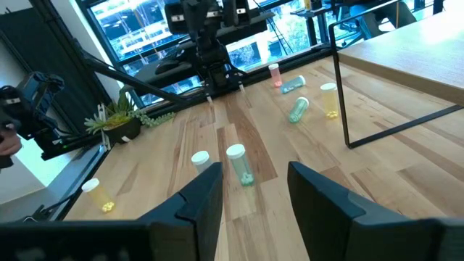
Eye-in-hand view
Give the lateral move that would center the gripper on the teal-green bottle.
Left by 7 millimetres.

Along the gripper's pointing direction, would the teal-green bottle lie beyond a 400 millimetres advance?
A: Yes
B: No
B

